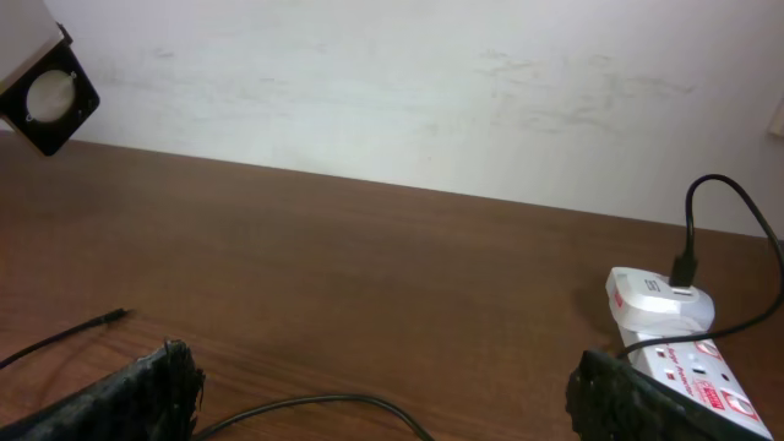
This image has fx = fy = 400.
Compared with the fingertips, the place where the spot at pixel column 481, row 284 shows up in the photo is higher.
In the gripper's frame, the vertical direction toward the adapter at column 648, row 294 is down.
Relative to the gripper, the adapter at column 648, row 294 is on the right.
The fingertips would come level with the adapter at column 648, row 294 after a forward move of 200 mm.
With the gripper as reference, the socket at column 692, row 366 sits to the right.
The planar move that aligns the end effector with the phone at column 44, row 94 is 266 mm to the left and 32 mm up.
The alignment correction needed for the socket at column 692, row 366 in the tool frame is 230 mm to the right and 155 mm down.
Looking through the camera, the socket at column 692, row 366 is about 298 mm away.
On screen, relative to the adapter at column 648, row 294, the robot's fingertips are lower.
